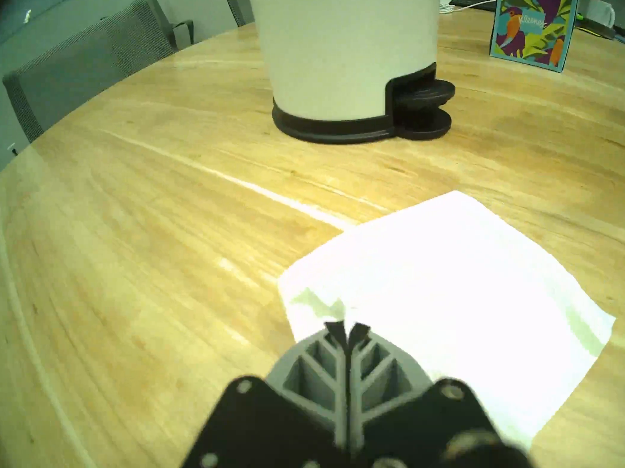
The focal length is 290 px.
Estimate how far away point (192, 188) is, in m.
0.239
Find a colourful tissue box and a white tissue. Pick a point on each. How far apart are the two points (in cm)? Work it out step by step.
Colourful tissue box: at (535, 16), depth: about 32.8 cm
White tissue: at (442, 279), depth: about 15.4 cm
Offset across the image: about 40.1 cm
Depth offset = 32.8 - 15.4 = 17.4 cm
Total distance = sqrt(offset across the image^2 + depth offset^2) = sqrt(40.1^2 + 17.4^2) = 43.7 cm
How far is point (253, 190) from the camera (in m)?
0.228
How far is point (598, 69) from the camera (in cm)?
38.6
